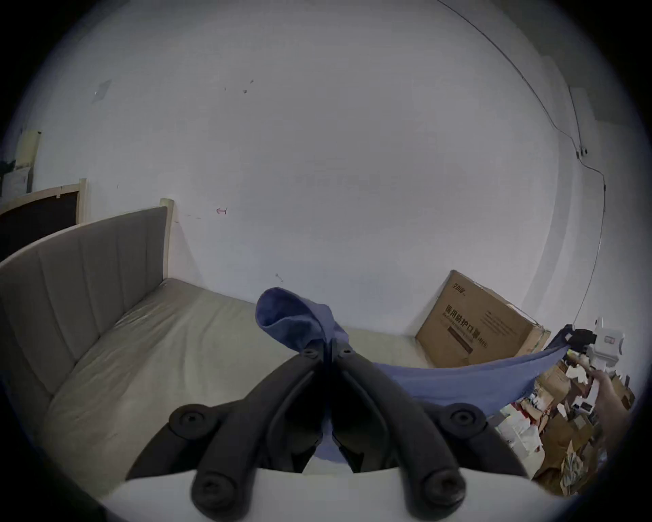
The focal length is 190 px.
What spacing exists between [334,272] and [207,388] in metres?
0.692

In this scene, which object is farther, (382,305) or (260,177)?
(382,305)

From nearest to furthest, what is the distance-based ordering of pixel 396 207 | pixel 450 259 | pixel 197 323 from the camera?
1. pixel 197 323
2. pixel 396 207
3. pixel 450 259

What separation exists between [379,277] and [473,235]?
0.665 m

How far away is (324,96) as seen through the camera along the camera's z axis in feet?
2.030

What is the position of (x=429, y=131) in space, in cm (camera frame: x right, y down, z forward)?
(50.1, -63.7, 71.3)

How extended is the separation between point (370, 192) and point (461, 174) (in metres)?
0.554

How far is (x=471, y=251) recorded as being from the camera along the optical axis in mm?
975

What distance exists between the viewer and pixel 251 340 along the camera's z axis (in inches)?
25.75

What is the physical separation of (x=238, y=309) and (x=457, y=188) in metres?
1.251

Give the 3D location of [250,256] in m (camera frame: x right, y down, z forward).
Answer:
(-0.338, -0.026, 0.815)

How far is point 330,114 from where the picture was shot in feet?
2.145

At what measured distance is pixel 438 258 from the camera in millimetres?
954

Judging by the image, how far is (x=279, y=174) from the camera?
0.719m

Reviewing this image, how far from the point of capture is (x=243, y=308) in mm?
816

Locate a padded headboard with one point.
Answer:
(80, 255)

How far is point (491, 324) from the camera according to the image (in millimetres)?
648

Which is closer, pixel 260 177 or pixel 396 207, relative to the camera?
pixel 260 177
